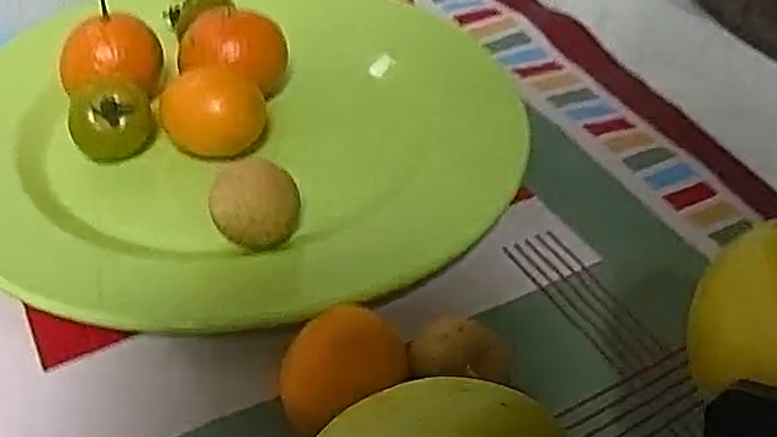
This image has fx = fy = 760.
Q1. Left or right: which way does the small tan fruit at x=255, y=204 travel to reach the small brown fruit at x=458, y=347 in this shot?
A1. right

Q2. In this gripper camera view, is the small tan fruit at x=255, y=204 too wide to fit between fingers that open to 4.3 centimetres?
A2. no

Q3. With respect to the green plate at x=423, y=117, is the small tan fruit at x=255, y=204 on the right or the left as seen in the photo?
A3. left

